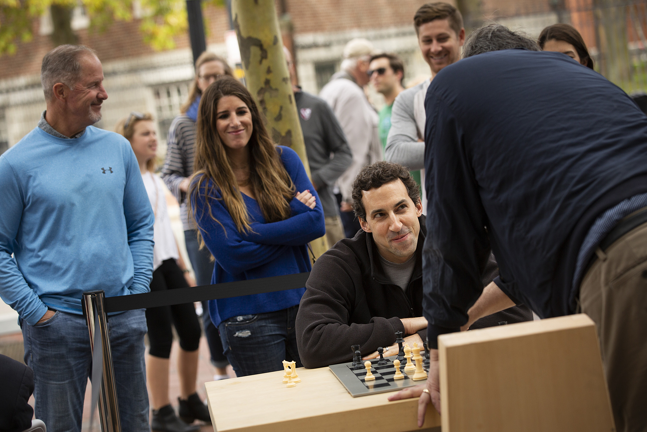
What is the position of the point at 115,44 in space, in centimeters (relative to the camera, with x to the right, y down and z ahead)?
(-603, -498, 1829)

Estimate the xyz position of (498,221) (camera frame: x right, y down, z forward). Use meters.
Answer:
(0.50, 0.01, 1.81)

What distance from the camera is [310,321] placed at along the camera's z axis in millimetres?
2612

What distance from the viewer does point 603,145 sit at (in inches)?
66.4

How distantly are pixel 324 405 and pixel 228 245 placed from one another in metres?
1.44

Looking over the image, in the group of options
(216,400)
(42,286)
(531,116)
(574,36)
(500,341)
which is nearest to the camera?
(500,341)

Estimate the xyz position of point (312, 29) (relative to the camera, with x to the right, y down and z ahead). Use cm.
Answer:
(-33, -533, 1809)

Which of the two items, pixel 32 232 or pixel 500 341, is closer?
pixel 500 341

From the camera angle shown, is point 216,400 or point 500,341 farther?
point 216,400

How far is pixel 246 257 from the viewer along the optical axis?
127 inches

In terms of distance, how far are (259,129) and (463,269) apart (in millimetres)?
1960

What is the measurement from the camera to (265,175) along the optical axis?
3.44 meters

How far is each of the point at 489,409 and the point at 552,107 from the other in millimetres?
834

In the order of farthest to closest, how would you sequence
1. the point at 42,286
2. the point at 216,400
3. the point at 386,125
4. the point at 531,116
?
the point at 386,125 > the point at 42,286 > the point at 216,400 > the point at 531,116

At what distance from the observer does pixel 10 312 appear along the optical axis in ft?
30.8

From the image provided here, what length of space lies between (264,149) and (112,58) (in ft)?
53.9

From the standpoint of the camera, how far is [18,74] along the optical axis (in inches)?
728

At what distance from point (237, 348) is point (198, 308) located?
4304 mm

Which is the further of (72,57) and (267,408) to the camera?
(72,57)

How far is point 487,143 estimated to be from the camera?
1.78 metres

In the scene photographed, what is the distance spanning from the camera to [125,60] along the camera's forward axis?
18.2 m

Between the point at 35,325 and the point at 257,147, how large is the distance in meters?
1.45

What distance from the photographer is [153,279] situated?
4.54 metres
